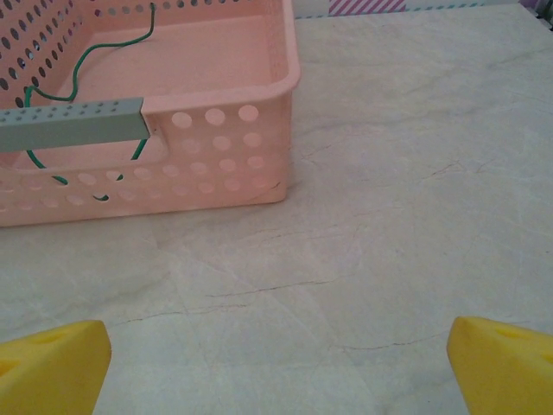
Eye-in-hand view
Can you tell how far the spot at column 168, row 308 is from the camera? about 168 mm
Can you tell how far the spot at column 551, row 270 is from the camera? about 166 mm
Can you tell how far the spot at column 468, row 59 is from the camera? about 293 mm
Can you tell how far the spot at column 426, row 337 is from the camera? about 150 mm
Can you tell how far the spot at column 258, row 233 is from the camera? about 192 mm
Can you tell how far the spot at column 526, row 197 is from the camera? about 195 mm
